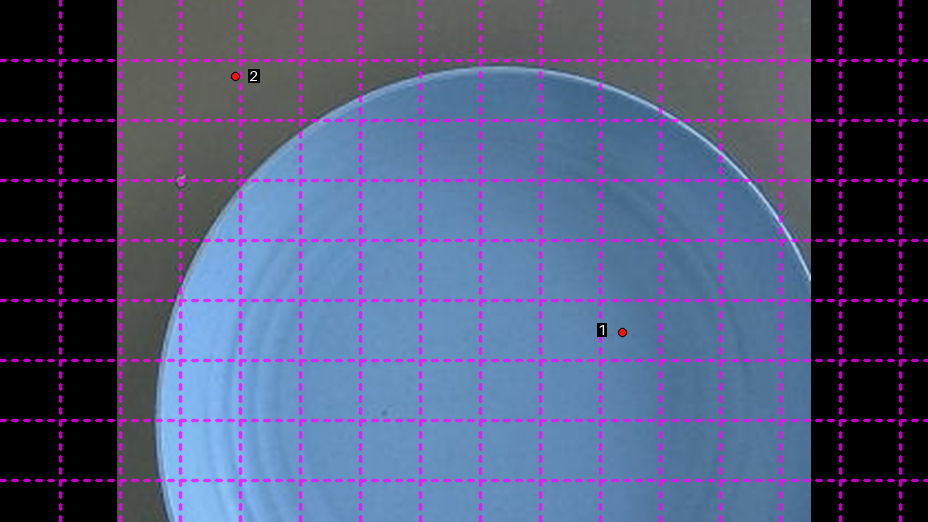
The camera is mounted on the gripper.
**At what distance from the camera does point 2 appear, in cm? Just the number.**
35.1

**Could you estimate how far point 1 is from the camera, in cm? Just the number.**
36.6

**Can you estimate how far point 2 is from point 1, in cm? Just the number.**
16.2

